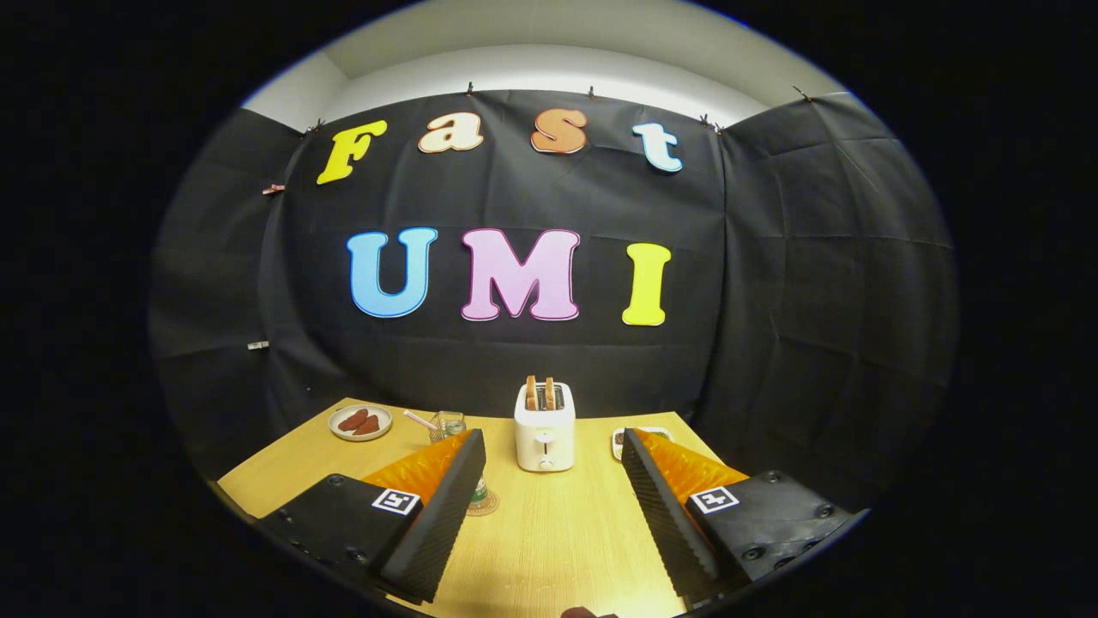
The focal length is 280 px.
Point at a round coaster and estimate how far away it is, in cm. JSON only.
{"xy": [485, 506], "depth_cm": 39.6}
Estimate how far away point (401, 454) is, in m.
0.53
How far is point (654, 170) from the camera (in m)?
0.83
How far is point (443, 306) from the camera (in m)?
0.79
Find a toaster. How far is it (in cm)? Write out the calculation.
Pixel: (545, 427)
Edge pixels: (514, 423), (575, 424)
Apparent span = sqrt((575 - 514)^2 + (424 - 423)^2) = 61 px
Physical span: about 11.4 cm
Distance = focal length * physical span / apparent span = 280 * 11.4 / 61 = 52.3 cm
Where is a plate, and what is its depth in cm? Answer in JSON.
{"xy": [362, 436], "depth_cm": 53.8}
